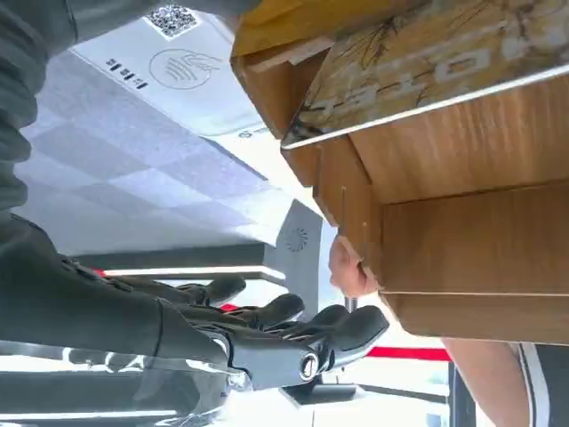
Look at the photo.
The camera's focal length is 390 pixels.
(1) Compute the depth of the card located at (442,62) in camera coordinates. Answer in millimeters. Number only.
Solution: 74
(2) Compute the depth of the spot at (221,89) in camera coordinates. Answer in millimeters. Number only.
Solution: 207
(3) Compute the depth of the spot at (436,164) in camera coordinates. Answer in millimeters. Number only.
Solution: 193
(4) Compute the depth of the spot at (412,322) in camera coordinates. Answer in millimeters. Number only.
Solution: 215
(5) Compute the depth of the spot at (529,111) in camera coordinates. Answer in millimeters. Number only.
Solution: 159
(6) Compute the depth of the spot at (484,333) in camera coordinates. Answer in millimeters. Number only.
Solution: 194
